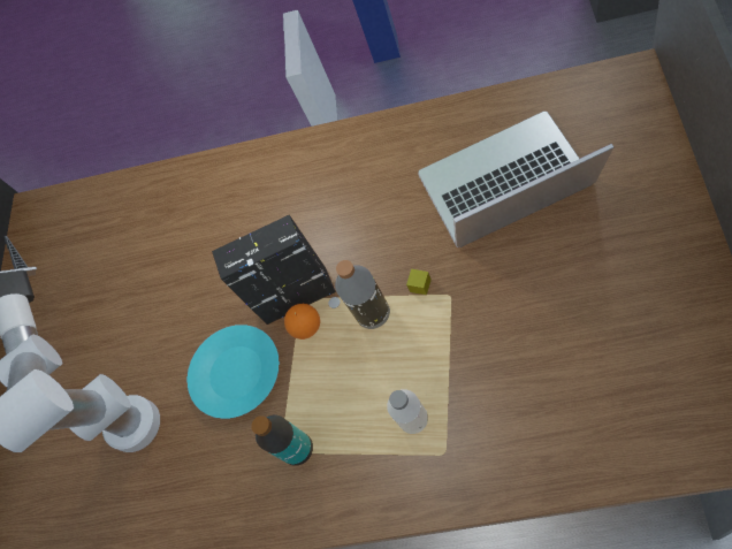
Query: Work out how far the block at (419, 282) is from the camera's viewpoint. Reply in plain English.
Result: About 1.35 meters from the camera.
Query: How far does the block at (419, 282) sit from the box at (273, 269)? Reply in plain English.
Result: About 0.28 meters apart.
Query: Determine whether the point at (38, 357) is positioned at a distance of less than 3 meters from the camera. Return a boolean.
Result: True
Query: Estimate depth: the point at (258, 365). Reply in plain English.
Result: Depth: 1.40 meters.
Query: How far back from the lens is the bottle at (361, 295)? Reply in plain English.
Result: The camera is 1.25 meters from the bottle at (361, 295).
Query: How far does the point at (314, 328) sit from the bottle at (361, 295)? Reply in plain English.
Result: About 0.16 meters.
